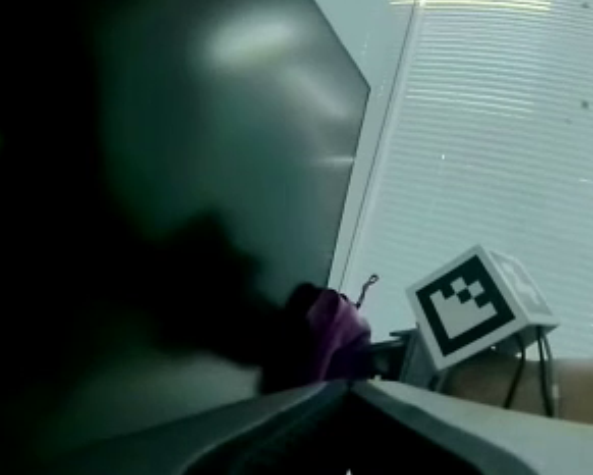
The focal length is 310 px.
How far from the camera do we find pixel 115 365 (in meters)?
0.13

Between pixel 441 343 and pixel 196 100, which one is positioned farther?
pixel 441 343

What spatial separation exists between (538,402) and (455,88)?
85.0 centimetres

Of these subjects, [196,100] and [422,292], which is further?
[422,292]

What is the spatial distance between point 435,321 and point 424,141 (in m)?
0.72

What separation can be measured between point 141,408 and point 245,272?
9.8cm

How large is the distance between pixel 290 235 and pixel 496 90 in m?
0.81

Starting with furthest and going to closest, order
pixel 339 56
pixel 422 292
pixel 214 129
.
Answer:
pixel 339 56 > pixel 422 292 > pixel 214 129

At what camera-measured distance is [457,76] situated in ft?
2.42

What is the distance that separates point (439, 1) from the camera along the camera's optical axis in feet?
2.59

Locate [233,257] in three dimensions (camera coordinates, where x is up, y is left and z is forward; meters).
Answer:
(-0.012, 0.038, 0.185)

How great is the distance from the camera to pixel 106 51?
0.335 ft

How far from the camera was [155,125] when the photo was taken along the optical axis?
0.425 feet

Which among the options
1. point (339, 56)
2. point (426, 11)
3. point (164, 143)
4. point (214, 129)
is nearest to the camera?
point (164, 143)

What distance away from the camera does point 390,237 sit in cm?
78.6

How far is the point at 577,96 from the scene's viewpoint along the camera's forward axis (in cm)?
56.2

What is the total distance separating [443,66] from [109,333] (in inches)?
38.48

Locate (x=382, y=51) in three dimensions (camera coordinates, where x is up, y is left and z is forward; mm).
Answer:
(488, -208, 707)

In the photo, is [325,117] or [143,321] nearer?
[143,321]

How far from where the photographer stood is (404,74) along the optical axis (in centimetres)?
81.1

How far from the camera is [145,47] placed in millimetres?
115

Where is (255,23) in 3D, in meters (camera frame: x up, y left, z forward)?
(0.123, 0.027, 0.159)

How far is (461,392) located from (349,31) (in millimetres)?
657
